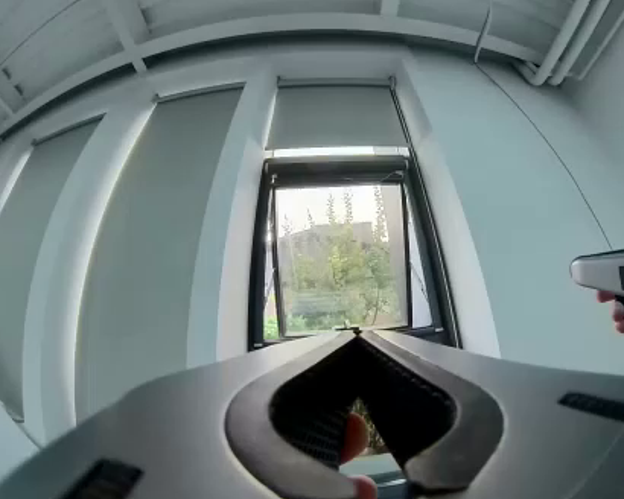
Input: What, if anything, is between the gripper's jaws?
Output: Some fingertips show in the opening between the jaws, but no object is clearly being held.
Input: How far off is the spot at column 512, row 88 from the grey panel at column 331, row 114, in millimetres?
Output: 1228
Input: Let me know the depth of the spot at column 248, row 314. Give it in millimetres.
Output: 854
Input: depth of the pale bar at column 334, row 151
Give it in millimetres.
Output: 1069
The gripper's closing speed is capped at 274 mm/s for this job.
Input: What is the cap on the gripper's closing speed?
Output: 274 mm/s
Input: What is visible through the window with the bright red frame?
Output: The window's frame is black, not red, and green plants can be seen through it.
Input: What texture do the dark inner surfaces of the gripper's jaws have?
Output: They have a fine ridged or grid-like texture.
